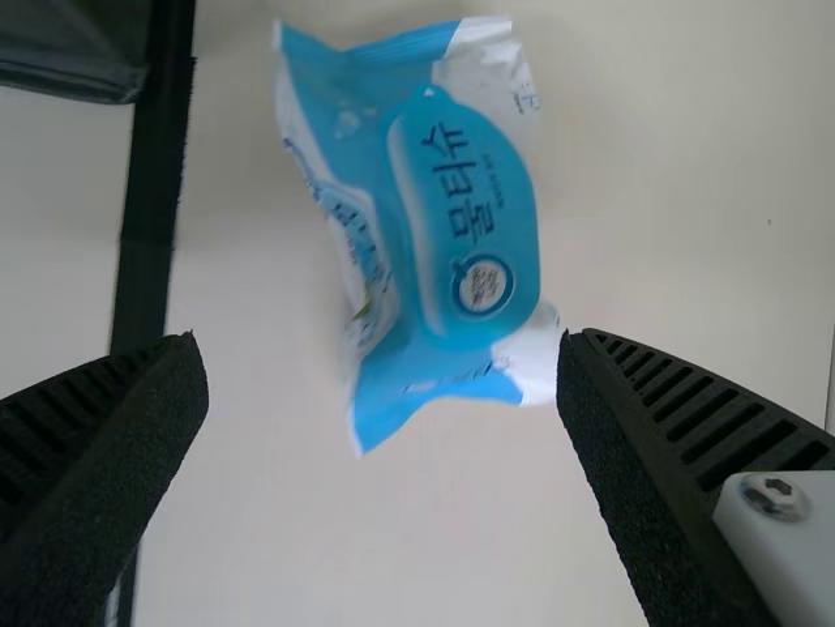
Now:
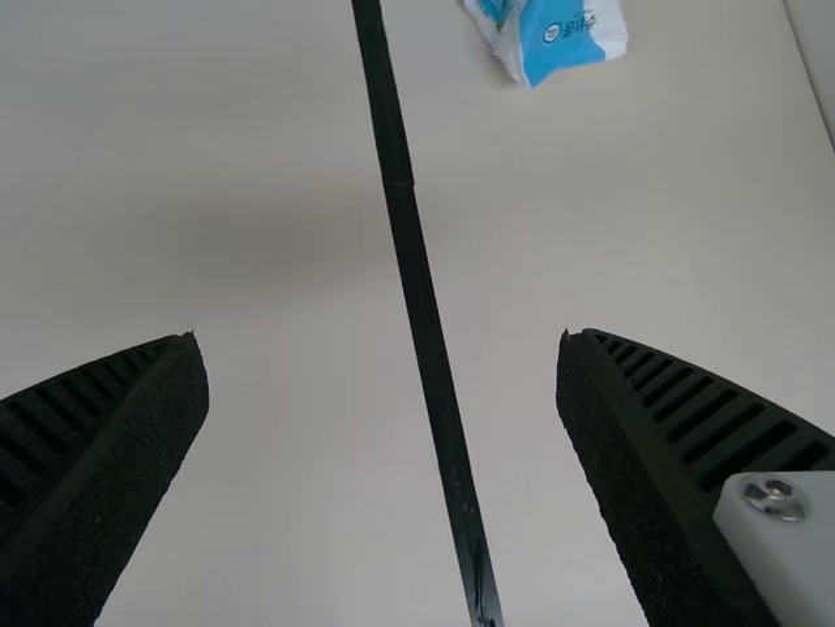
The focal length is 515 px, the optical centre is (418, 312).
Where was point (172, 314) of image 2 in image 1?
out of view
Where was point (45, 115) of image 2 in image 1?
out of view
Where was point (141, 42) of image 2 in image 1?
out of view
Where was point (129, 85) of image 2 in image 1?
out of view
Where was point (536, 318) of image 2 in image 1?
out of view
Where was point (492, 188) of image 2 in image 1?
[285, 563]
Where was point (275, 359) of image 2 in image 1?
out of view
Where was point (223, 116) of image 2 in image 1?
out of view
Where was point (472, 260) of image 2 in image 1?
out of view
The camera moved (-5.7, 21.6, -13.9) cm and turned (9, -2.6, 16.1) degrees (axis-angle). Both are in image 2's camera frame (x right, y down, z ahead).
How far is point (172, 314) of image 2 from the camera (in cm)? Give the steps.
In image 1: out of view, so can't triangulate
Depth by eye ≈ 28.4 cm
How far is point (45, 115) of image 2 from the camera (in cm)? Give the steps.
In image 1: out of view, so can't triangulate
Depth by eye ≈ 29.6 cm
